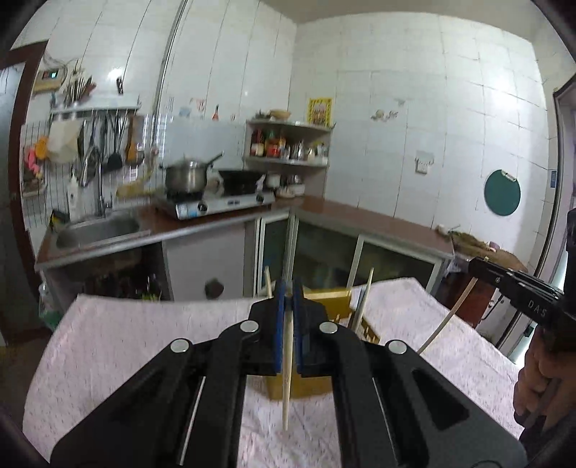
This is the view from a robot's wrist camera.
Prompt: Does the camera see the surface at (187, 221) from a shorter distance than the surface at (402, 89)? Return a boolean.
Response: true

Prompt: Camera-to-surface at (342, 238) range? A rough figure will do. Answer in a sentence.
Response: The surface at (342, 238) sits about 1.4m away.

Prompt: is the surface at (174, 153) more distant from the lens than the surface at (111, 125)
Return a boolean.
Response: true

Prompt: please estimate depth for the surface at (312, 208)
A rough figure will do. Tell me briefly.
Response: Roughly 1.6m from the viewpoint.

